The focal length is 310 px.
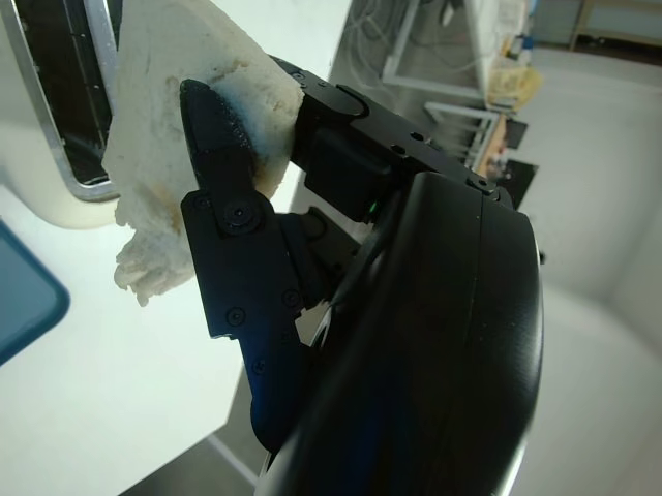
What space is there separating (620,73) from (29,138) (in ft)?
18.57

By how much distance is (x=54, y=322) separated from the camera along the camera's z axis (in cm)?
34.8

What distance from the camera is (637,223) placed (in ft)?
10.76

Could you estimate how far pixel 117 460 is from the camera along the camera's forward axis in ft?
1.70

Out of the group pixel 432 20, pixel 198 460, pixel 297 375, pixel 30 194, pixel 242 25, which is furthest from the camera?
pixel 432 20

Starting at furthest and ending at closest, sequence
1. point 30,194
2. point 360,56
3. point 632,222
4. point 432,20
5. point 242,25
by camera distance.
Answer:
point 632,222
point 432,20
point 360,56
point 242,25
point 30,194

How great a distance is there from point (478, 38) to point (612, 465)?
3.65 metres

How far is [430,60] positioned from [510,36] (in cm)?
121.6

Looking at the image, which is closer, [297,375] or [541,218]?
[297,375]

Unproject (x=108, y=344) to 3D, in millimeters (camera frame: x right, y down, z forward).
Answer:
(-292, 141, 427)

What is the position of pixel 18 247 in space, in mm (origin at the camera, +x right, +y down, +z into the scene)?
(-296, 5, 299)

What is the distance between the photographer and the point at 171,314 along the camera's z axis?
50.2 cm

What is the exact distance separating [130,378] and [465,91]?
251.7 cm

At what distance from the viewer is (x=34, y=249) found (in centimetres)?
31.9

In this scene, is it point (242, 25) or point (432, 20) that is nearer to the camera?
point (242, 25)

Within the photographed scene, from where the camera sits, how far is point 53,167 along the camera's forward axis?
0.570 feet

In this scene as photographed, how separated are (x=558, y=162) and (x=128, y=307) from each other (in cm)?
472.9

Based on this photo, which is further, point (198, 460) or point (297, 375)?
point (198, 460)

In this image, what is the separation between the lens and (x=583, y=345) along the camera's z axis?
298.1 centimetres

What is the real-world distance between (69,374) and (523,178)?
4371mm

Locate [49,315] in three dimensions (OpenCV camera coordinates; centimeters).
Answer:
(-30.7, 8.3, 34.8)

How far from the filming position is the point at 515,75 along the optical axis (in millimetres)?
1723

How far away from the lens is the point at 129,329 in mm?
447
